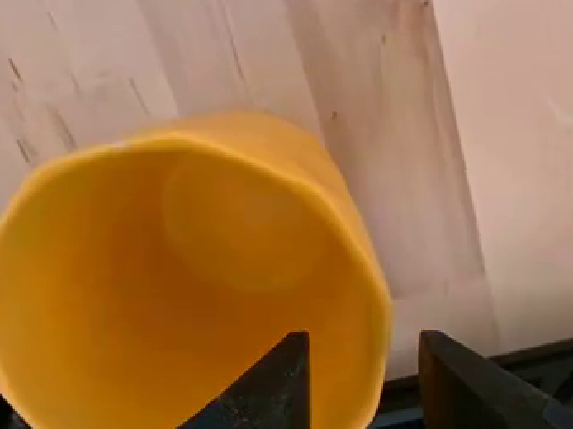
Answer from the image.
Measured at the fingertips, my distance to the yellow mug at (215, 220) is 10.2 centimeters.
